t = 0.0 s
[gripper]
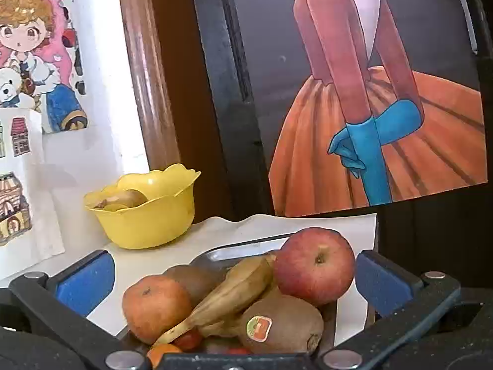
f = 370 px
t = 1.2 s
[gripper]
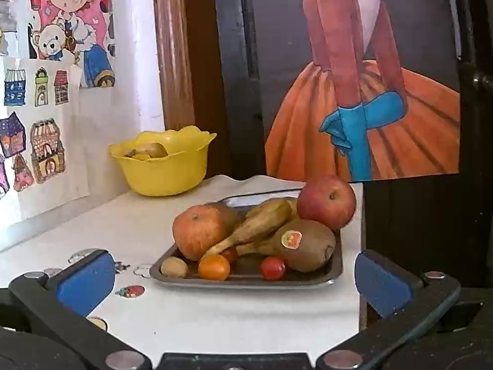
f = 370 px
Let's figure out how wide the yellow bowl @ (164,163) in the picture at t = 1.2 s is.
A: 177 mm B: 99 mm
A
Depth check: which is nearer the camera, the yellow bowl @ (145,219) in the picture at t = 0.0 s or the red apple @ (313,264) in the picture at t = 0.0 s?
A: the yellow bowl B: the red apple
B
